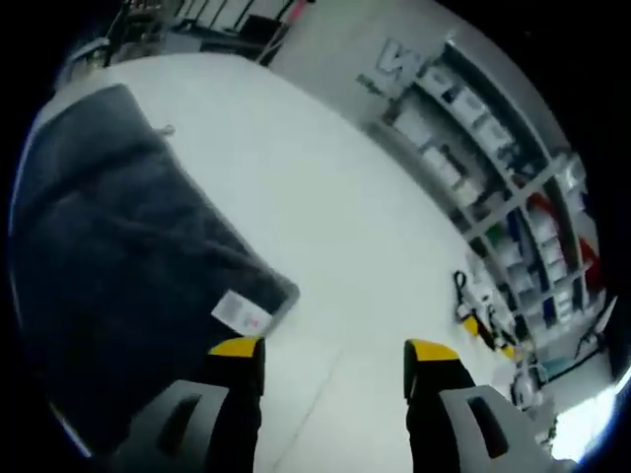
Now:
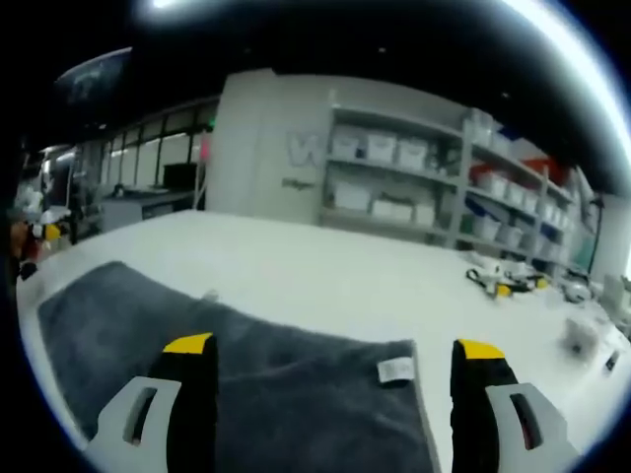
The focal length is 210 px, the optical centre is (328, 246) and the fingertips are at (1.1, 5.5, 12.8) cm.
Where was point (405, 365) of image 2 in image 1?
[253, 319]
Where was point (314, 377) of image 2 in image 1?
[152, 254]
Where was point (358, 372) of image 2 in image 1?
[200, 282]
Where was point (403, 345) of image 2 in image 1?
[280, 289]
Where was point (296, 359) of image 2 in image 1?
[163, 224]
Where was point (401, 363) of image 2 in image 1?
[250, 312]
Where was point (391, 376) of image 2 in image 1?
[225, 318]
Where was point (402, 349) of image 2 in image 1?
[273, 294]
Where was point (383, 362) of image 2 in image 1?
[234, 293]
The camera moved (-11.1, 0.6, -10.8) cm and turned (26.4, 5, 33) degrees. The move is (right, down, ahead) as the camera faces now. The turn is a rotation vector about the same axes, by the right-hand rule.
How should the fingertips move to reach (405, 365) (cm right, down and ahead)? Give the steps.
In image 1: (253, 319)
Lens distortion: too large to triangulate
Estimated depth: about 22.2 cm
Right of the camera: about 9.8 cm
Down from the camera: about 15.1 cm
From the fingertips = (right, down, depth) - fingertips = (9.8, 15.1, 22.2) - (1.1, 5.5, 12.8) = (8.7, 9.6, 9.4) cm
Between the fingers? no
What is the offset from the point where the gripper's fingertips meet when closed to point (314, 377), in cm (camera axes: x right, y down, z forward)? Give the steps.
In image 1: (152, 254)
Lens distortion: too large to triangulate
Estimated depth: about 21.2 cm
Right of the camera: about -1.7 cm
Down from the camera: about 15.6 cm
From the fingertips = (right, down, depth) - fingertips = (-1.7, 15.6, 21.2) - (1.1, 5.5, 12.8) = (-2.8, 10.1, 8.4) cm
Between the fingers? no
